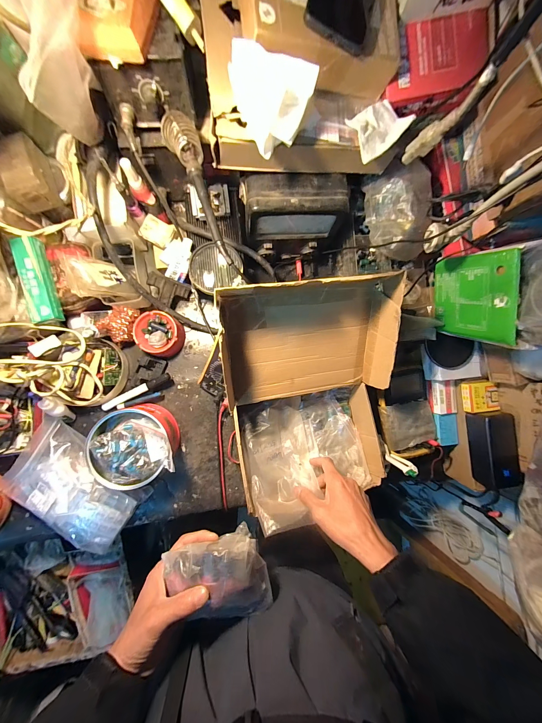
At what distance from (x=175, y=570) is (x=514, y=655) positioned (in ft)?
1.25

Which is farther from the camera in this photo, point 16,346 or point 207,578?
point 16,346

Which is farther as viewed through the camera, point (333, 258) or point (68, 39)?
point (333, 258)

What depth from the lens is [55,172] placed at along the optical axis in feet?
1.46

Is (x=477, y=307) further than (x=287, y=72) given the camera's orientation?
Yes

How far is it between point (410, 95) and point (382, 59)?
64 mm

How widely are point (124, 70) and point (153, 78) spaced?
0.03 m

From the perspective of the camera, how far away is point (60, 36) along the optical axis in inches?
10.36

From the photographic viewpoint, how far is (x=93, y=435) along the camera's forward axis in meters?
0.42

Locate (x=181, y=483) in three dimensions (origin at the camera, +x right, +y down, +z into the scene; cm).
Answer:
(-17.7, 24.1, 50.9)

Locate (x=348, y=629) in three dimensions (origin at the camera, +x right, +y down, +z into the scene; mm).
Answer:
(101, 347, 334)

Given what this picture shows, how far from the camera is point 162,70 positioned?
0.33m

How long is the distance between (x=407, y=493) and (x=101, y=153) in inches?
49.22

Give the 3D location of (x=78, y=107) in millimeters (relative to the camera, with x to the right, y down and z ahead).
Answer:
(-240, -317, 321)

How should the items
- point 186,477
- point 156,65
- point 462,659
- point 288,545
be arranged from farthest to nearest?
point 288,545, point 186,477, point 156,65, point 462,659

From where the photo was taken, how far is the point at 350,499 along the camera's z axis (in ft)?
1.23

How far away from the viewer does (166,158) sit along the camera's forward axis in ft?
1.45

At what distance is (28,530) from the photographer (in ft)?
1.59

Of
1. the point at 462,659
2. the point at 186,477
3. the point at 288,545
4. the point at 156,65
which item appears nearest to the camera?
the point at 462,659

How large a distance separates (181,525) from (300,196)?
1001 millimetres

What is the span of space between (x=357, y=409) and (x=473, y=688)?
0.35m

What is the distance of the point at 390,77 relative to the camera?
0.34m

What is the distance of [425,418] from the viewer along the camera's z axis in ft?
1.71
